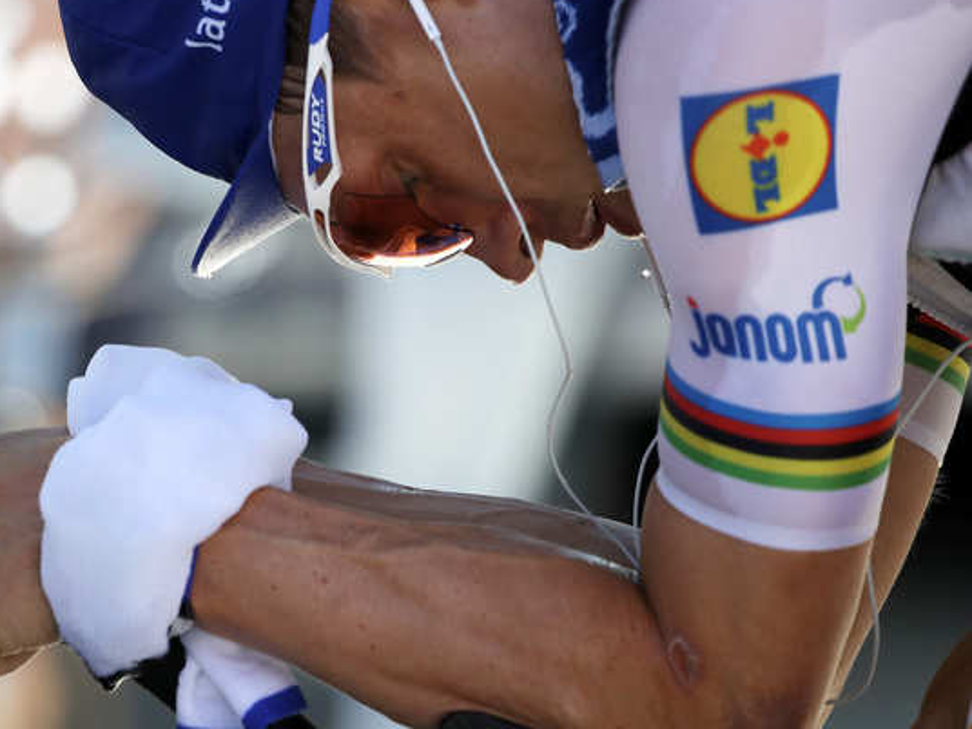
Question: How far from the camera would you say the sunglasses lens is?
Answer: Along the camera's viewing axis, the sunglasses lens is 40.0 in out.

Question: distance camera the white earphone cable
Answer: Relative to the camera, the white earphone cable sits at a depth of 35.8 in.

